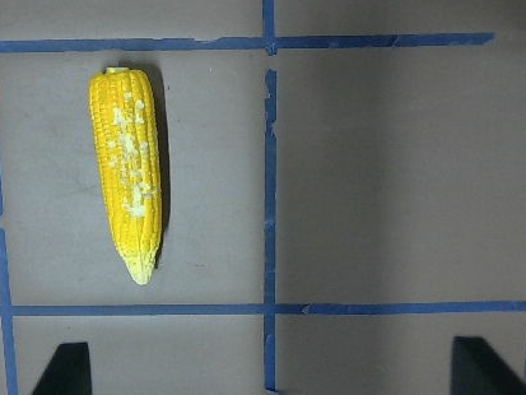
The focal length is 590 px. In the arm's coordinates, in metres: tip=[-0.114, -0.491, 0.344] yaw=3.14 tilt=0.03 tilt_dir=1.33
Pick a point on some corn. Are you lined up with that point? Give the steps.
Corn: pixel (127, 172)
Going straight down, the gripper lands at: (240, 150)
Error right in the image ≈ -0.089 m
Error up in the image ≈ -0.009 m
Image right, in the arm's axes = (cos(yaw), sin(yaw)) = (cos(3.14), sin(3.14)) = (-1.000, 0.002)
Image up, in the arm's axes = (-sin(yaw), cos(yaw)) = (-0.002, -1.000)
Move = error right * image right + error up * image up = -0.089 * (-1.000, 0.002) + (-0.009) * (-0.002, -1.000) = (0.089, 0.009) m
New position = tip + move = (-0.114, -0.491) + (0.089, 0.009) = (-0.025, -0.482) m
Length of the move = sqrt(0.089^2 + 0.009^2) = 0.089 m
Lined up (within 0.02 m)? 0.089 >= 0.02, so no
